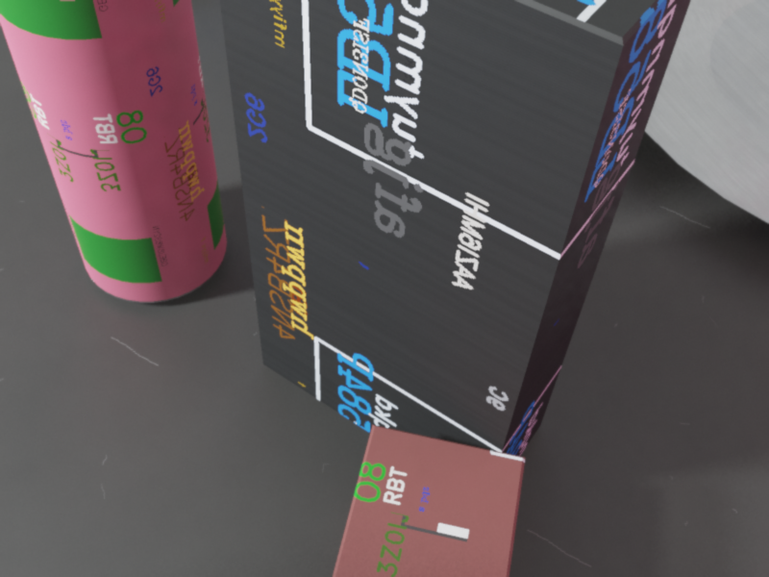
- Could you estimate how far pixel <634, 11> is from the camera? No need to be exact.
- Approx. 6 inches.
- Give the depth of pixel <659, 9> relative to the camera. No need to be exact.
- Approx. 6 inches.
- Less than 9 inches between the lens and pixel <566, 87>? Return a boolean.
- True
